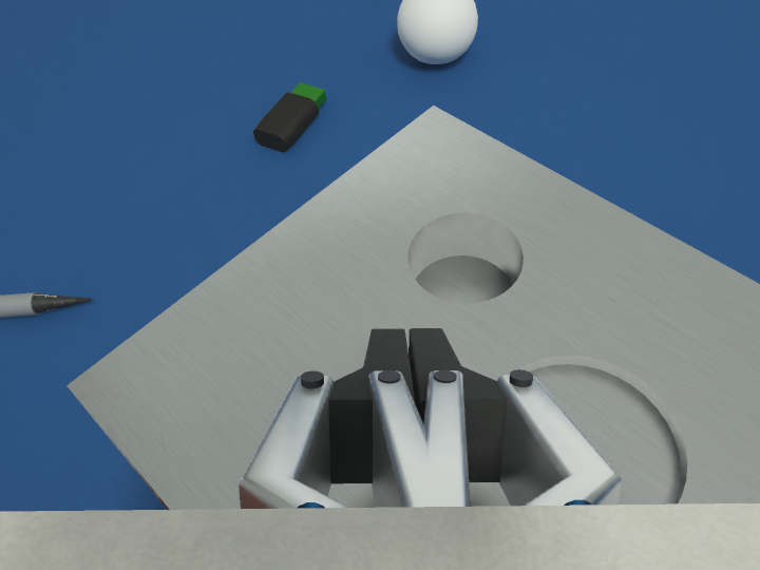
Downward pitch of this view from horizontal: 54 degrees
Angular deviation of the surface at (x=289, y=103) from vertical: 90 degrees
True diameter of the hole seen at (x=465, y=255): 0.037 metres
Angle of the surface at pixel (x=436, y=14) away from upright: 42 degrees
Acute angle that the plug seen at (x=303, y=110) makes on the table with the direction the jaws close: 61 degrees
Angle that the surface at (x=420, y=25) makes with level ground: 65 degrees
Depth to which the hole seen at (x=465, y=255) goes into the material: 0.023 metres
